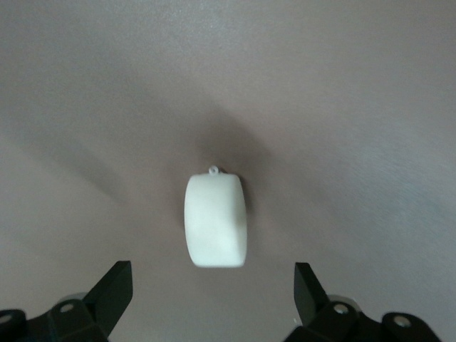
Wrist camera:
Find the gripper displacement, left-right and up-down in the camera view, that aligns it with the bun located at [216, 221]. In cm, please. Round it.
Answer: right: 0 cm, up: 3 cm
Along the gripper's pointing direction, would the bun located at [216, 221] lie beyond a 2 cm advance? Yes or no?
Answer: no
